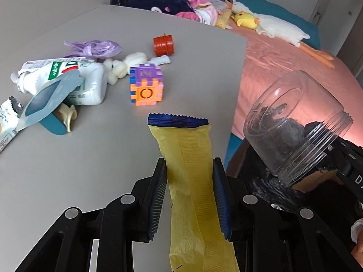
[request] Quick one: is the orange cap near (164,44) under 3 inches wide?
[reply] yes
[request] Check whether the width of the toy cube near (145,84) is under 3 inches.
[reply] yes
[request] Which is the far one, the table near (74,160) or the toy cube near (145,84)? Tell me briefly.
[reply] The toy cube is the farther one.
